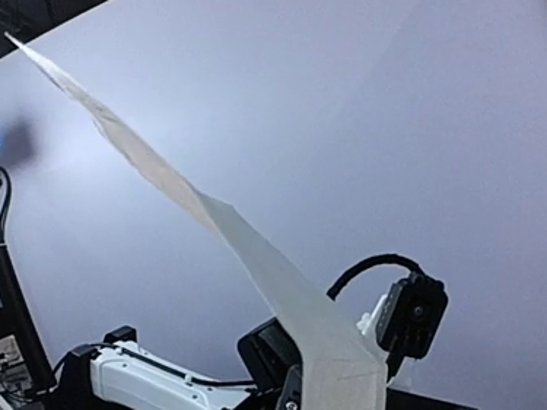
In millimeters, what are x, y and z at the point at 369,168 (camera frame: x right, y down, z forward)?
(138, -53, 708)

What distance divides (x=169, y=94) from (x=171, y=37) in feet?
0.301

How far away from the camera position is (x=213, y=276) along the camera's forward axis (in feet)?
2.384

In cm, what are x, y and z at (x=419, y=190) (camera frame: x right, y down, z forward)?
(21.0, -2.3, 70.2)

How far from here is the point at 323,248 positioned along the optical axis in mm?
712

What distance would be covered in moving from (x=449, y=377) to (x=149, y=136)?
581 millimetres

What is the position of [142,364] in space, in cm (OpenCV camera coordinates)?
(-14.0, 16.5, 49.6)

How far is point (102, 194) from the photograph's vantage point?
0.742 meters

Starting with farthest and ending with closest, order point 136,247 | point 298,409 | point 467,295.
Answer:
point 136,247, point 467,295, point 298,409

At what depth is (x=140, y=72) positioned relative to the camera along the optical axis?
0.739 m

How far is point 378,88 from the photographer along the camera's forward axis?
2.325 feet

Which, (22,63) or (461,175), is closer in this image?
(461,175)

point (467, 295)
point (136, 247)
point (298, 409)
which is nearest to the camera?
point (298, 409)

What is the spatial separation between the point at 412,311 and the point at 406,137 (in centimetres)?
44.4

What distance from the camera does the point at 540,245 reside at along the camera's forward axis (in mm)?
684

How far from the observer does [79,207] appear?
0.746 m

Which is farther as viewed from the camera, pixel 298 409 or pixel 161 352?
pixel 161 352

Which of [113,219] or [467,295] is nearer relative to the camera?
[467,295]

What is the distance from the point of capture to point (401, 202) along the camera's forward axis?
0.704m

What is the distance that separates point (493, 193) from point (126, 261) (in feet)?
1.843

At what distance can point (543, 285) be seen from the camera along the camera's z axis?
68.2 cm

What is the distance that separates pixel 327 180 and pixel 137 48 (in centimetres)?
35.8

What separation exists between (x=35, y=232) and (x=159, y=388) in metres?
0.423
